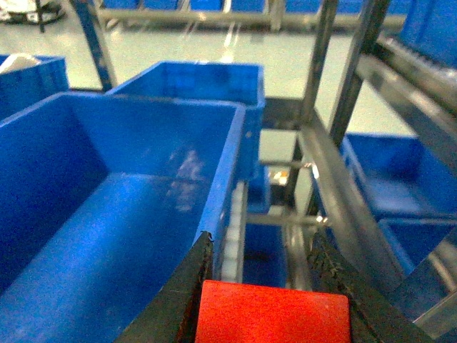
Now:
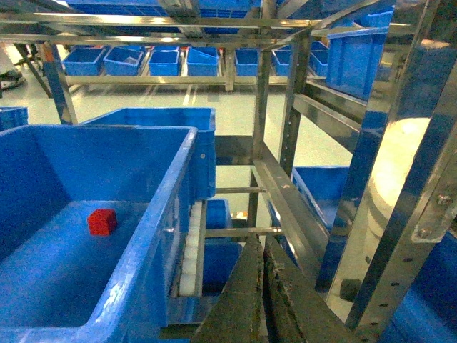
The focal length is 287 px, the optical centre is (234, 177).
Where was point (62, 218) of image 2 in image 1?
[102, 194]
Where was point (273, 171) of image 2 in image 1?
[323, 144]
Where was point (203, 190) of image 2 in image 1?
[246, 170]
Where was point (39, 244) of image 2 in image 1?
[80, 223]
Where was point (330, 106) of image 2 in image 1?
[407, 75]
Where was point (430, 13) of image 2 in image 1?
out of view
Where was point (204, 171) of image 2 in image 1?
[249, 151]
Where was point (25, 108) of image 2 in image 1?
[62, 59]
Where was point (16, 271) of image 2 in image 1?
[59, 254]
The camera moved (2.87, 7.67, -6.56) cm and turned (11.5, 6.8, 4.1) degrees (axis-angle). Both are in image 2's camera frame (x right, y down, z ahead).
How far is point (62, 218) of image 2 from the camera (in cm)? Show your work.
Match in image 1: (102, 194)
Lens distortion: small
With the camera's turn undone = (102, 194) rotated by (-11.5, -6.8, -4.1) degrees = (56, 268)
Shift in y = 268 − 218 = 50 px
Pixels from centre = 268 − 177 = 91 px
Depth = (focal length × move down − pixels from centre × move ahead) / shift = (287 × 7.67 − 91 × (-6.56)) / 50 = (2201.29 − (-596.96)) / 50 = 2798.25 / 50 = 56.0 cm
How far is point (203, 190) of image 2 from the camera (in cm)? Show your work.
Match in image 1: (246, 170)
Lens distortion: small
With the camera's turn undone = (246, 170) rotated by (-11.5, -6.8, -4.1) degrees = (213, 229)
Shift in y = 229 − 190 = 39 px
Pixels from centre = 229 − 177 = 52 px
Depth = (focal length × move down − pixels from centre × move ahead) / shift = (287 × 7.67 − 52 × (-6.56)) / 39 = (2201.29 − (-341.12)) / 39 = 2542.41 / 39 = 65.2 cm
